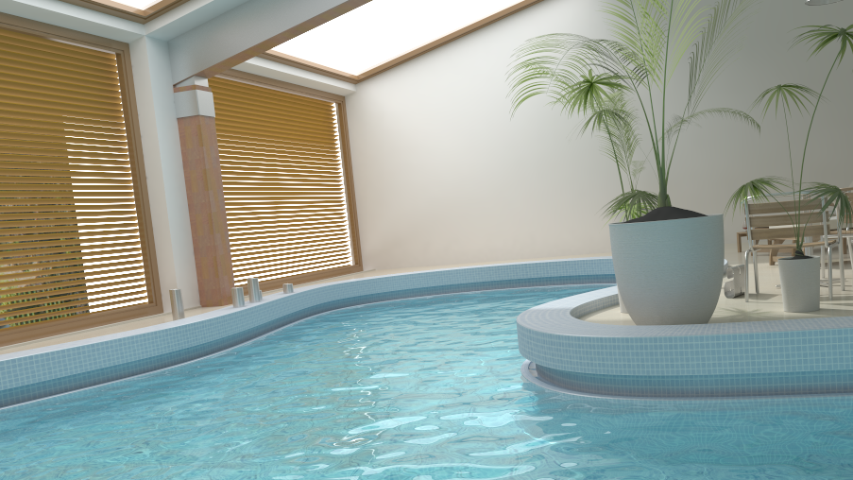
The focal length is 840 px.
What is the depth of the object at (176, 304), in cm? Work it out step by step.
Edges: (174, 289), (179, 319)
True size ~ 30.1 cm
Size in the image = sqrt((179 - 174)**2 + (319 - 289)**2) = 30 px
Distance from the camera = focal length * true size / size in the image = 840 * 30.1 / 30 = 842.8 cm
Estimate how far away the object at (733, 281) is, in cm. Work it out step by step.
Edges: (732, 265), (732, 298)
True size ~ 24.4 cm
Size in the image = 298 - 265 = 33 px
Distance from the camera = focal length * true size / size in the image = 840 * 24.4 / 33 = 621.1 cm
